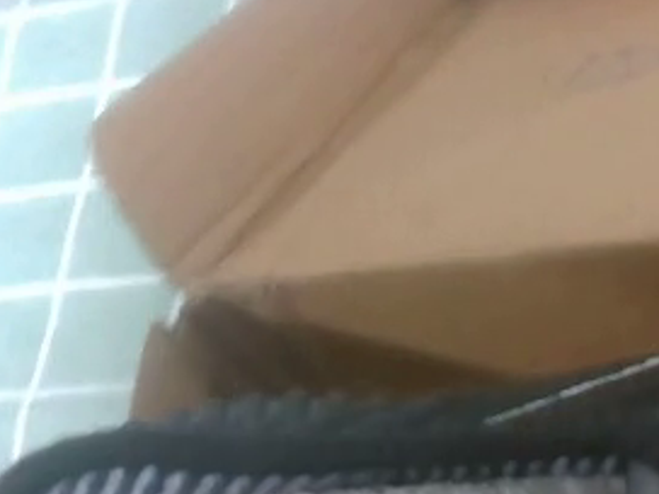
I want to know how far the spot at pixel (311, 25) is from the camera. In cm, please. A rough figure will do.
I'd estimate 38 centimeters.
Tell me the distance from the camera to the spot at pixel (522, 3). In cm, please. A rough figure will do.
It's roughly 44 centimeters from the lens.
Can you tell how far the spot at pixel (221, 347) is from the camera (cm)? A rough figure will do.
32 centimeters.
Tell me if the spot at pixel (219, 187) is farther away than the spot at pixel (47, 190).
no
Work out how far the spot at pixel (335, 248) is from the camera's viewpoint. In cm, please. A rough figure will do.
Estimated at 30 centimeters.
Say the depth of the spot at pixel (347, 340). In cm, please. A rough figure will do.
Approximately 31 centimeters.
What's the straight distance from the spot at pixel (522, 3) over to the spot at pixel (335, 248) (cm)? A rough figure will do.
approx 17 centimeters
